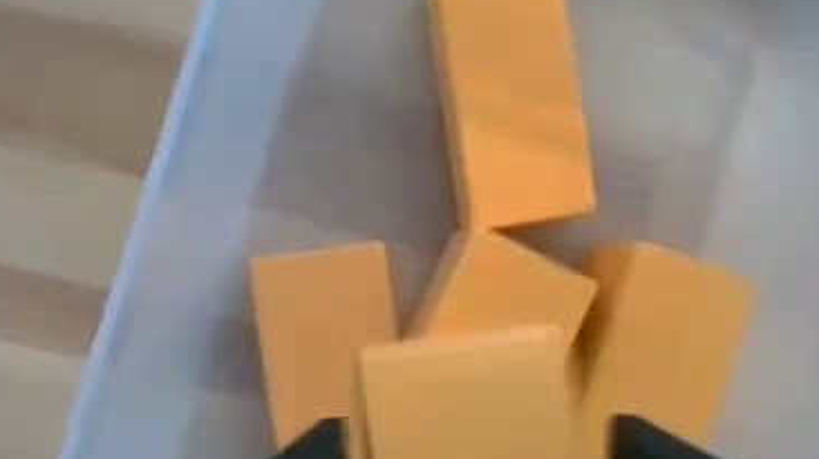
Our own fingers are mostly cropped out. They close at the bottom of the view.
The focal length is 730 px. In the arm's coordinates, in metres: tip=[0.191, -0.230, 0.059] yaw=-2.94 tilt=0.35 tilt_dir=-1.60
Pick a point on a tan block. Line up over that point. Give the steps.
Tan block: at (500, 287)
Where the gripper would land: (434, 393)
Gap right in the picture: about 0.010 m
Gap up in the picture: about 0.025 m
Picture right, in the arm's axes = (cos(yaw), sin(yaw)) = (cos(-2.94), sin(-2.94)) = (-0.980, -0.200)
Picture up, in the arm's axes = (-sin(yaw), cos(yaw)) = (0.200, -0.980)
Move = gap right * picture right + gap up * picture up = 0.010 * (-0.980, -0.200) + 0.025 * (0.200, -0.980) = (-0.005, -0.027) m
New position = tip + move = (0.191, -0.230) + (-0.005, -0.027) = (0.186, -0.257) m
Length of the move = sqrt((-0.005)^2 + (-0.027)^2) = 0.027 m
Already lined up (within 0.02 m)? 0.027 >= 0.02, so no
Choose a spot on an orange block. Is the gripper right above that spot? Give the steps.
Orange block: at (504, 54)
Where the gripper would land: (434, 393)
Gap right in the picture: about 0.014 m
Gap up in the picture: about 0.078 m
Picture right, in the arm's axes = (cos(yaw), sin(yaw)) = (cos(-2.94), sin(-2.94)) = (-0.980, -0.200)
Picture up, in the arm's axes = (-sin(yaw), cos(yaw)) = (0.200, -0.980)
Move = gap right * picture right + gap up * picture up = 0.014 * (-0.980, -0.200) + 0.078 * (0.200, -0.980) = (0.002, -0.079) m
New position = tip + move = (0.191, -0.230) + (0.002, -0.079) = (0.193, -0.309) m
Length of the move = sqrt(0.002^2 + (-0.079)^2) = 0.079 m
Lined up (within 0.02 m)? 0.079 >= 0.02, so no
